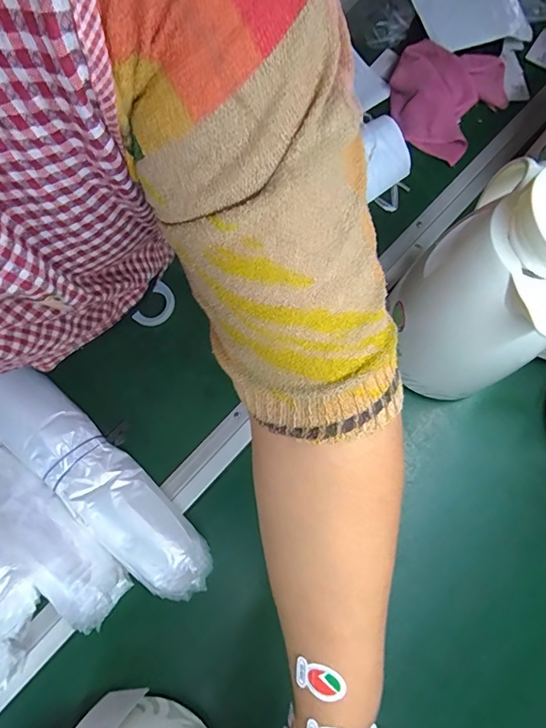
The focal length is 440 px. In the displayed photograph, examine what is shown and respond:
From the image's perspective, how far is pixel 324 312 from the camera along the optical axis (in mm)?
213

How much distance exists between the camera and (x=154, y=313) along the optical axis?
1.837 feet

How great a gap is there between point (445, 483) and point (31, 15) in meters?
0.539

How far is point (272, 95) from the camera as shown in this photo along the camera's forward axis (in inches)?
6.48

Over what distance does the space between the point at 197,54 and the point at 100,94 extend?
39 millimetres

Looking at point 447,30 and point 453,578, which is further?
point 447,30

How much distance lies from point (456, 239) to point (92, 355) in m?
0.453

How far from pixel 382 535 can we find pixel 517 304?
0.206 meters

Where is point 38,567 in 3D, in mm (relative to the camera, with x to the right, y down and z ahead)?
(-216, 187, 405)

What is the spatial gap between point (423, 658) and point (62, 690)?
0.376m

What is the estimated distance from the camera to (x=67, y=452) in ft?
1.513

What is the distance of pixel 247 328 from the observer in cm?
22.1

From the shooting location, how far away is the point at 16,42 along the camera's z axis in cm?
15.0

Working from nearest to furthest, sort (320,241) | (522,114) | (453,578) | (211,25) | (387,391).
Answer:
(211,25) < (320,241) < (387,391) < (453,578) < (522,114)

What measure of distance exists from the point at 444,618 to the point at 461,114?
0.675 meters

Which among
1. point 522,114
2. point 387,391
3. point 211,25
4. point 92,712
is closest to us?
point 211,25

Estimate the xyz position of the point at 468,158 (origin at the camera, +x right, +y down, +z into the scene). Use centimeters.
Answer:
(28.4, -29.9, 64.1)

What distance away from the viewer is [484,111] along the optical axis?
0.657 m

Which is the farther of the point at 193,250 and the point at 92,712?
the point at 92,712

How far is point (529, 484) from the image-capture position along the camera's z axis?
1.706 feet

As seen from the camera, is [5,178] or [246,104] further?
[5,178]

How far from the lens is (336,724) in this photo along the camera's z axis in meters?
0.252

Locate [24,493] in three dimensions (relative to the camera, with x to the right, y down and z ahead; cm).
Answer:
(-25.3, 13.1, 44.9)
